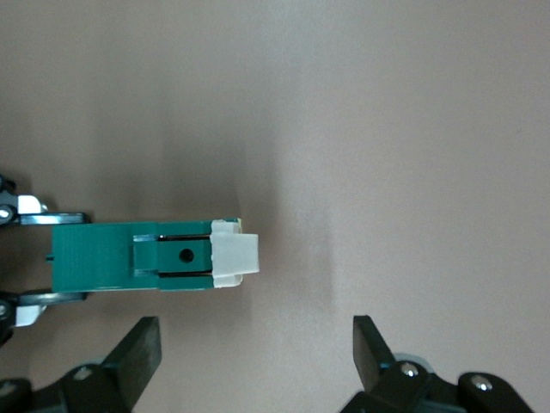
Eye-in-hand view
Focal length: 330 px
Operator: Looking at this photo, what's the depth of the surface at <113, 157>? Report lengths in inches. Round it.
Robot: 10 inches
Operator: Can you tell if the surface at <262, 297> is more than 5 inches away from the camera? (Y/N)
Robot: Y
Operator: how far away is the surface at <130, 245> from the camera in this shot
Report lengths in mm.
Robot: 211 millimeters
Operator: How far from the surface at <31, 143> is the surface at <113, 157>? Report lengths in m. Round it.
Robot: 0.06 meters
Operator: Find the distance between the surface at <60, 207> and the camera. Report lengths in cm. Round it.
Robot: 24 centimeters
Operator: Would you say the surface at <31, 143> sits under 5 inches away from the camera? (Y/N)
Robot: N
